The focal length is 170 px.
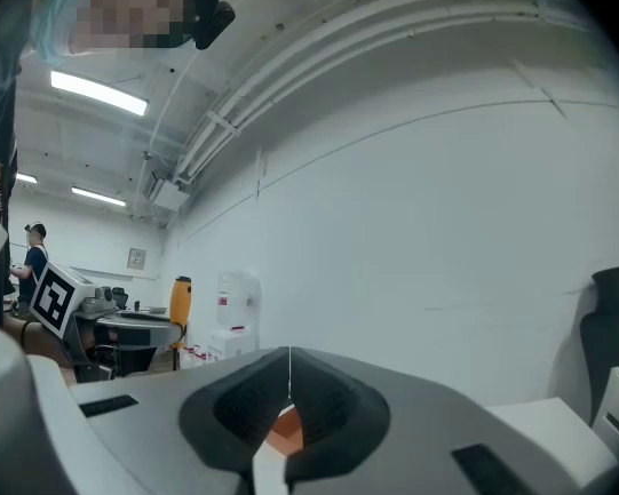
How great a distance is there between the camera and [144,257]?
10.909 ft

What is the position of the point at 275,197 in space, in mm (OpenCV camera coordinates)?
(-287, -431, 1427)

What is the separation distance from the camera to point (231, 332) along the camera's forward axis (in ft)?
3.538

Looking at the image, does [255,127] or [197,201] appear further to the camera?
[197,201]

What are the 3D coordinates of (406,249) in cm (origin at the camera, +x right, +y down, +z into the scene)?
(47.4, 0.6, 79.1)

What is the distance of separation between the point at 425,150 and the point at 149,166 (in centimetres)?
372.9

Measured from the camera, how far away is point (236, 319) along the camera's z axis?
3.700ft

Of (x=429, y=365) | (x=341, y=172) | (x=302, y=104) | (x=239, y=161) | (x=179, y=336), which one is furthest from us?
(x=239, y=161)

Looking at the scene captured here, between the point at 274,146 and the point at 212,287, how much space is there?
1.681m

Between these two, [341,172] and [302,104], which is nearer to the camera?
[341,172]

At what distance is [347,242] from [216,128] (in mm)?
1845

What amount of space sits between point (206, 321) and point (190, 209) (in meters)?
2.250

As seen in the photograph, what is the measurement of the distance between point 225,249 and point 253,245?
1.579 ft

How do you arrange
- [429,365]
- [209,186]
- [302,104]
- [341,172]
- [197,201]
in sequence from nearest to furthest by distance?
[429,365] → [341,172] → [302,104] → [209,186] → [197,201]

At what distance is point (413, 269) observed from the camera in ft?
2.471

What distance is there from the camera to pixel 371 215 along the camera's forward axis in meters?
0.932

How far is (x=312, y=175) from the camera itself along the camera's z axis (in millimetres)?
1243

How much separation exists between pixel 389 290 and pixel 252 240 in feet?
3.783

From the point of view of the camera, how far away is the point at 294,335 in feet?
3.320

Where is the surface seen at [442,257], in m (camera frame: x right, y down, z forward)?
(0.608, 0.038, 0.693)

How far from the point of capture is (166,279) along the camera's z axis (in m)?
3.044

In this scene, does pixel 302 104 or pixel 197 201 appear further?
pixel 197 201

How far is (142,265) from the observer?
323.6 centimetres
